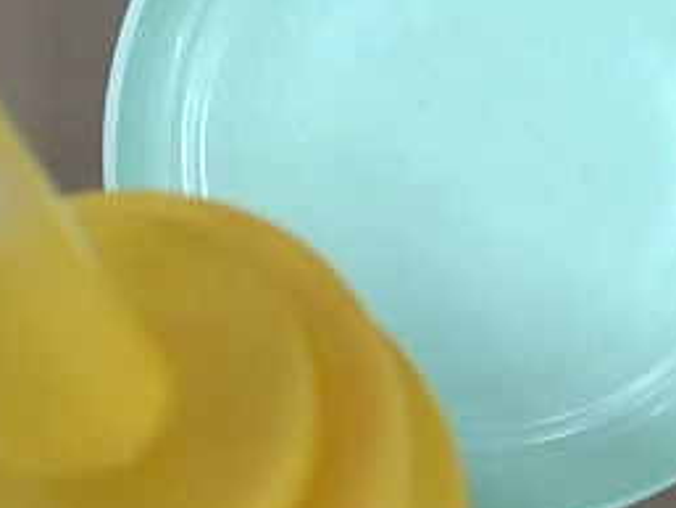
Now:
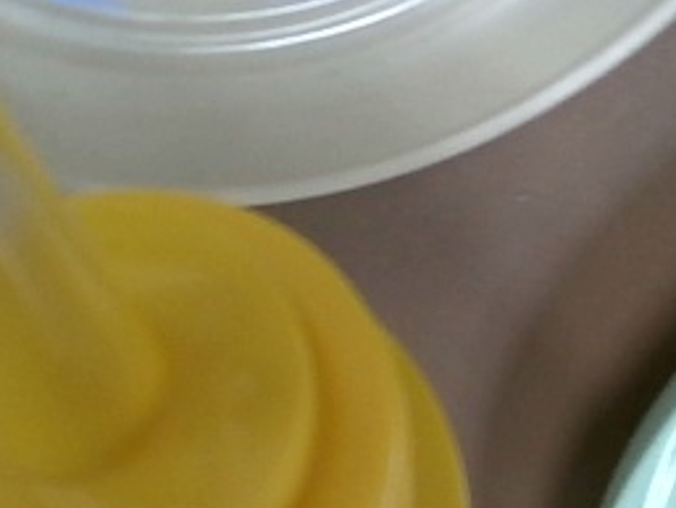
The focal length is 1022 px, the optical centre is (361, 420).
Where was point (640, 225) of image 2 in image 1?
[76, 15]
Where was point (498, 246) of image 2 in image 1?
out of view
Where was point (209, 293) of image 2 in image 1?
moved
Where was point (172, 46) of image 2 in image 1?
out of view
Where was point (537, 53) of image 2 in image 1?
out of view
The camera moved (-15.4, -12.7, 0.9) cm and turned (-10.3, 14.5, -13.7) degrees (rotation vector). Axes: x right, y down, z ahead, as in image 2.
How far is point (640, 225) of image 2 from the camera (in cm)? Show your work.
Same point in image 1: (76, 15)
Lens distortion: small
With the camera's turn undone = (76, 15) rotated by (10.3, -14.5, 13.7) degrees = (-120, -381)
Disparity in x = -120 − 640 = -760 px
Pixels from centre = -120 − 361 = -481 px
Depth = (focal length × move right − pixels from centre × move ahead) / disparity = (1022 × (-15.4) − (-481) × 0.9) / (-760) = (-15738.8 − (-432.9)) / (-760) = -15305.9 / (-760) = 20.1 cm
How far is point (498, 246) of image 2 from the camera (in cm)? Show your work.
Same point in image 1: out of view, so can't triangulate
Depth ≈ 19.9 cm
